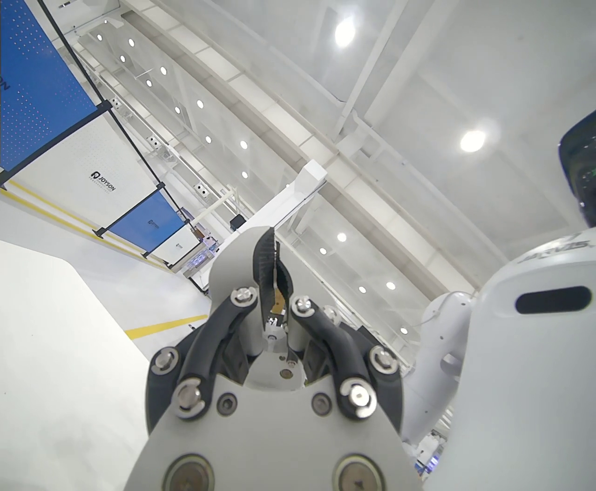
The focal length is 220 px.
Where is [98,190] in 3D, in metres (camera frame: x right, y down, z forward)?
(-2.160, -0.681, 2.524)

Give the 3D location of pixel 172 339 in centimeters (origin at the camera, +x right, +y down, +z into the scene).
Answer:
(-124.6, 103.4, 248.4)

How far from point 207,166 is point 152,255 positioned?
3.561 metres

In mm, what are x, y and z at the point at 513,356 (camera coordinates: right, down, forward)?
(226, 105, 198)

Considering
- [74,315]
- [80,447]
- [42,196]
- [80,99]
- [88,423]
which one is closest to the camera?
[80,447]

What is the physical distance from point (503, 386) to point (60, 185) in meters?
3.224

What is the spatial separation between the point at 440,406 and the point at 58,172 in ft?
10.255

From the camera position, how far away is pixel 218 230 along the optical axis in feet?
22.682

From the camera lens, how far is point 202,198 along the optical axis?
6849mm

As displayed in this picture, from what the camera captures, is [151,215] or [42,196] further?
[151,215]

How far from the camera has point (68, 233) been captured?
7.238 feet

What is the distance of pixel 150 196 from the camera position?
3264 millimetres

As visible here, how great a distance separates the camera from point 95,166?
2.262 meters

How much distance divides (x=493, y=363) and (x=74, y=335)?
2.106 feet

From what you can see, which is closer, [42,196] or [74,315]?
[74,315]

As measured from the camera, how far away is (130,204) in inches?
121.35

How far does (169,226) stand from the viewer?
4.186 metres

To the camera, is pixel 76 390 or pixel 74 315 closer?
pixel 76 390

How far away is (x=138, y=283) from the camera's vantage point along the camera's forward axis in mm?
2884

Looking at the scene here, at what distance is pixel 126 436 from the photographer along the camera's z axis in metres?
0.330

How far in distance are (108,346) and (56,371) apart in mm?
159

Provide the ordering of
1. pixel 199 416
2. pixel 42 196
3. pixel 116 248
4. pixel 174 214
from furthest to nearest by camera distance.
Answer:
pixel 174 214 > pixel 116 248 > pixel 42 196 > pixel 199 416

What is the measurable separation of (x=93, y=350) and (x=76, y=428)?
0.573ft
